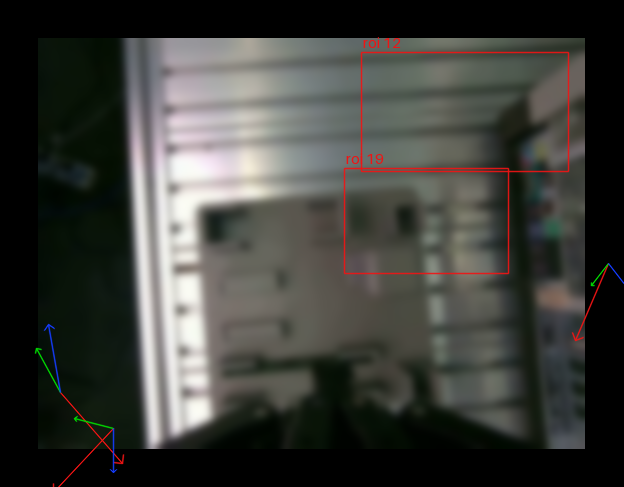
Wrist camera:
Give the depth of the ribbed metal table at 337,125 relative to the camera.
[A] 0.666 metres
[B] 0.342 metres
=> B
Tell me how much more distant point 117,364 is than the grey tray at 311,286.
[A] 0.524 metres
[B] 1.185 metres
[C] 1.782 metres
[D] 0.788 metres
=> D
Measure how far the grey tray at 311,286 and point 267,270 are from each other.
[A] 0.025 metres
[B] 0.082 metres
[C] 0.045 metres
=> C
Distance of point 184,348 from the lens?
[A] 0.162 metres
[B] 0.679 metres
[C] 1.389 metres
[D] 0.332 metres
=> D
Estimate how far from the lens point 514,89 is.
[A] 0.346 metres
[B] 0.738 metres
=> A
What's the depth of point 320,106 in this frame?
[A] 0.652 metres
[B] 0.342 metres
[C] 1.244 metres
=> B
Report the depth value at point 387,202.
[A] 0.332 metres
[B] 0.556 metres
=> A
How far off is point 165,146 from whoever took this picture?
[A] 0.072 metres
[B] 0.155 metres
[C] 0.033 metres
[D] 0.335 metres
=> D
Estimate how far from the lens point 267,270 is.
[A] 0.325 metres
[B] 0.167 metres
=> A
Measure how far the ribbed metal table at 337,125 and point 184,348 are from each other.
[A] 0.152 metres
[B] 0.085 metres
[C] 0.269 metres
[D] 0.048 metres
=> C
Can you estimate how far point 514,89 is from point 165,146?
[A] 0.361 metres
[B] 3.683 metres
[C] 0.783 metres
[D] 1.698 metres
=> A
